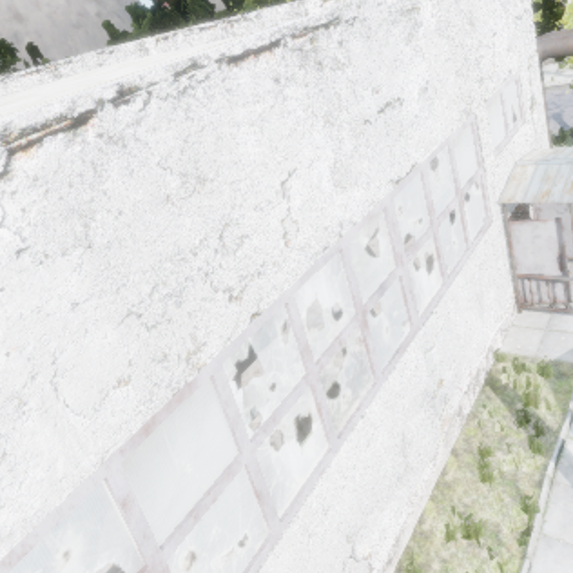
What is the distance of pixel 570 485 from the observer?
972 cm

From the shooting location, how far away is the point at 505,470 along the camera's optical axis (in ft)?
33.9

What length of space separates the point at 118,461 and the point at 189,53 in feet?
49.4

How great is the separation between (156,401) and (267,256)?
1.91 meters

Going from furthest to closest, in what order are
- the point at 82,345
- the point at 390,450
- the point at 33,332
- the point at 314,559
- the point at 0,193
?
1. the point at 390,450
2. the point at 314,559
3. the point at 82,345
4. the point at 33,332
5. the point at 0,193

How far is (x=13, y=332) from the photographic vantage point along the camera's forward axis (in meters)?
4.44

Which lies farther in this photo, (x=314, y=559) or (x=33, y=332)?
(x=314, y=559)

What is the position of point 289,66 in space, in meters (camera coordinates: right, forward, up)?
(0.03, 6.48, 2.59)

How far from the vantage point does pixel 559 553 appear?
885 centimetres

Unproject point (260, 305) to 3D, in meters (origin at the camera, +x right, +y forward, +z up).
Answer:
(-0.27, 6.51, -0.16)

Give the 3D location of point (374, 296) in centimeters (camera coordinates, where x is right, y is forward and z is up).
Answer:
(130, 851, -10)

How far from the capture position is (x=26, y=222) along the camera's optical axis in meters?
4.39

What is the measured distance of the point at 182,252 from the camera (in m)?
5.57

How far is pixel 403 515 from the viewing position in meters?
9.65

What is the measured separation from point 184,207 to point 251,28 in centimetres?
1581

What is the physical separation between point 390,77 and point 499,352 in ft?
23.4

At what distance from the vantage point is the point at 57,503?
4.91 m

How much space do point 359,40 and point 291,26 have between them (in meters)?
1.56

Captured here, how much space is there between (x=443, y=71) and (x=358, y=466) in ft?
21.9

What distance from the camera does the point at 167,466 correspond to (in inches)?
495

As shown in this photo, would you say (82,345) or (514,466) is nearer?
(82,345)

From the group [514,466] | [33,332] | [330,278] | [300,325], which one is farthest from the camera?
[330,278]

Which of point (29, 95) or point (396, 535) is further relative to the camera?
point (29, 95)
